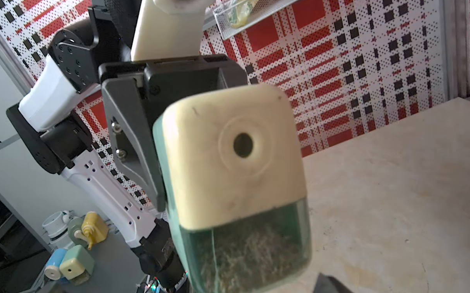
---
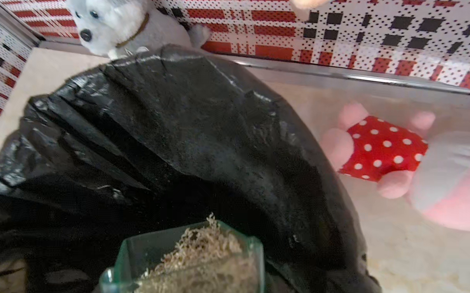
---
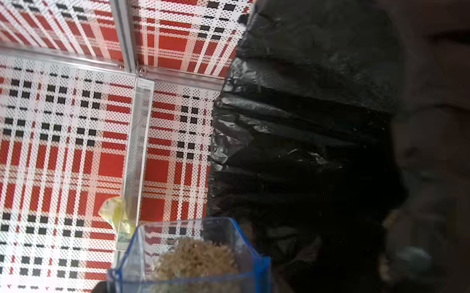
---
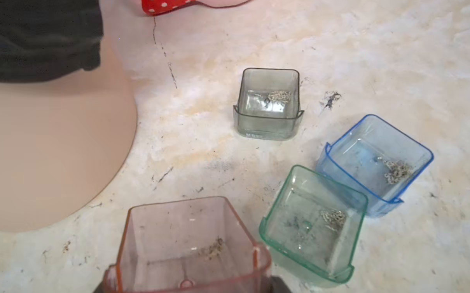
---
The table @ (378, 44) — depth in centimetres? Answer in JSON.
{"answer_cm": 31.2}
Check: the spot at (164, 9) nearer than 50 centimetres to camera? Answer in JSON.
{"answer": true}
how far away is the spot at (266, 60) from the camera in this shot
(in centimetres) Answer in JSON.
{"answer_cm": 30.5}
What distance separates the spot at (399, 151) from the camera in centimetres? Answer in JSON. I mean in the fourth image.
{"answer_cm": 24.1}
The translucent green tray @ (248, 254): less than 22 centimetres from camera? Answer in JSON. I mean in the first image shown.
{"answer": true}
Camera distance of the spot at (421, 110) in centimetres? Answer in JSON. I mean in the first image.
{"answer_cm": 82.7}
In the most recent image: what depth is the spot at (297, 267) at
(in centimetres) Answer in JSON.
{"answer_cm": 19.5}
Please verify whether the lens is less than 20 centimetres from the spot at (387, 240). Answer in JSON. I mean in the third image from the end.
{"answer": false}
